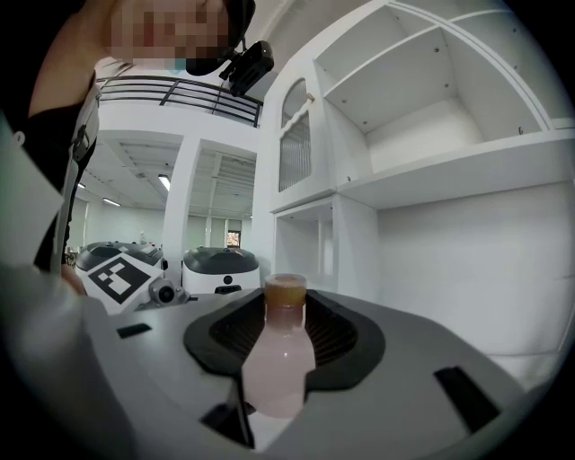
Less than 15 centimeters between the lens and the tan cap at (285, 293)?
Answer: Yes
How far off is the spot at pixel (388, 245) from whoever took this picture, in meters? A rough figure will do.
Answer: 0.39 meters
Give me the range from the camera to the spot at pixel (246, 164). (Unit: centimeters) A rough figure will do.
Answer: 230 centimeters
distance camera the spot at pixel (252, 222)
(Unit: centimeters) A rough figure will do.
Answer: 157 centimeters
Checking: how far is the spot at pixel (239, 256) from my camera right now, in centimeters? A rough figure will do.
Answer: 82 centimeters
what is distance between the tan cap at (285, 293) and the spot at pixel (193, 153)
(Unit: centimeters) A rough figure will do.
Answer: 186 centimeters
